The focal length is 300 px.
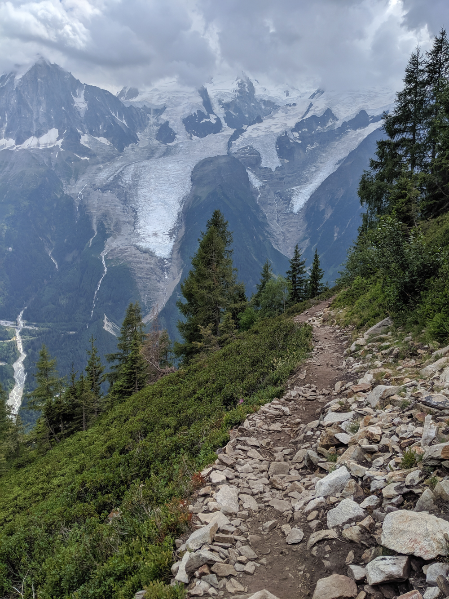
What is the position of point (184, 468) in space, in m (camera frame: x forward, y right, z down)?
(6.23, -0.84, 3.53)

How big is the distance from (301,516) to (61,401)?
34.4 m

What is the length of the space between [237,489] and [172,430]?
4.99 meters

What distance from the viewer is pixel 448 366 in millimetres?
5832

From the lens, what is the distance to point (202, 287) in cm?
2742

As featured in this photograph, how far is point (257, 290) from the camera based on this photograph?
56875mm

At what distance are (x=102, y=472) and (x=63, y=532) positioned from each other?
284cm

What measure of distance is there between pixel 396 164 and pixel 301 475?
2983 centimetres

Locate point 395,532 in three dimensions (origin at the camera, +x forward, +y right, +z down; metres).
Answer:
(2.98, 1.71, 2.33)

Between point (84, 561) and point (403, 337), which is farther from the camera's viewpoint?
point (403, 337)

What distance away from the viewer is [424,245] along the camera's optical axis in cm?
952

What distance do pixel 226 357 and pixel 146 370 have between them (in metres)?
15.2

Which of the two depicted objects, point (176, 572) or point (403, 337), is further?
point (403, 337)

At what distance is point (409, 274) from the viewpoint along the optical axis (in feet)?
31.0

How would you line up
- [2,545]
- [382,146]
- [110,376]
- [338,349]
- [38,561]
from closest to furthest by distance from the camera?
[38,561], [2,545], [338,349], [382,146], [110,376]

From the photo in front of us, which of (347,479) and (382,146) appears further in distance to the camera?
(382,146)

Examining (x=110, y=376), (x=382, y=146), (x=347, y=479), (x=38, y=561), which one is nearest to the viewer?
(x=347, y=479)

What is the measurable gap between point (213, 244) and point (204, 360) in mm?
12853

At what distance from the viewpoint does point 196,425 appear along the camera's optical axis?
8.65m

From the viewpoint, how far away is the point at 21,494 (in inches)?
527

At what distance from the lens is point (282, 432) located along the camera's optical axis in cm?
684

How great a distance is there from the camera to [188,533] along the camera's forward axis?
13.5ft

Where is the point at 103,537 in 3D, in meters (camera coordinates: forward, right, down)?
(4.94, -2.01, 3.96)
